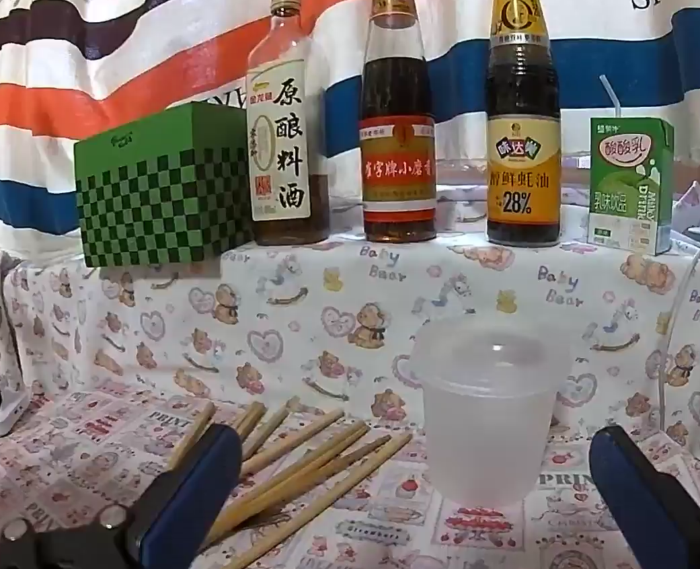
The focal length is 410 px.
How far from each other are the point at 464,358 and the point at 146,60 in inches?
17.38

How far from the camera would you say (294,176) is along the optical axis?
33.6 cm

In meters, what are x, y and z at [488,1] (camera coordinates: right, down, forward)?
(0.102, -0.236, 0.267)

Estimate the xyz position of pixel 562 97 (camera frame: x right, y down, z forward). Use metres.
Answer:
(0.173, -0.163, 0.291)

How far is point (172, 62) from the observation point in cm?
37.9

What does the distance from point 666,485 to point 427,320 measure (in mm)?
248

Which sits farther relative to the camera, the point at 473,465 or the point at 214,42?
the point at 214,42

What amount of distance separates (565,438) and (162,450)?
0.329m

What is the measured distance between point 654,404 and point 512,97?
27.1 centimetres

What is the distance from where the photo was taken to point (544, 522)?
194 millimetres

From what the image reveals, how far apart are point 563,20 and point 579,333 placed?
265 millimetres

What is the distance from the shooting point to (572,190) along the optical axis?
0.358 m

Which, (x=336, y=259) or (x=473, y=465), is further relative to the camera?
(x=336, y=259)

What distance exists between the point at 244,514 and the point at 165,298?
8.87 inches

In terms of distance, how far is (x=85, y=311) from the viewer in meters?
0.412

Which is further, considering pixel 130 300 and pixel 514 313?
pixel 130 300

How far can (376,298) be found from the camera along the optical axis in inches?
12.26

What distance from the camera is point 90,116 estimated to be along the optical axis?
40.2cm

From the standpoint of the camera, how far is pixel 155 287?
1.219 ft

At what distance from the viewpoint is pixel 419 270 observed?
11.63 inches

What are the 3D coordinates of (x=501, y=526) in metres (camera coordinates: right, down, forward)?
(0.084, 0.142, 0.199)

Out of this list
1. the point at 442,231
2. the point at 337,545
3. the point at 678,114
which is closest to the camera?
the point at 337,545

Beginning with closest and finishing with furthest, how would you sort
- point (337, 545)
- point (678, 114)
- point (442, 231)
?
point (337, 545) < point (678, 114) < point (442, 231)
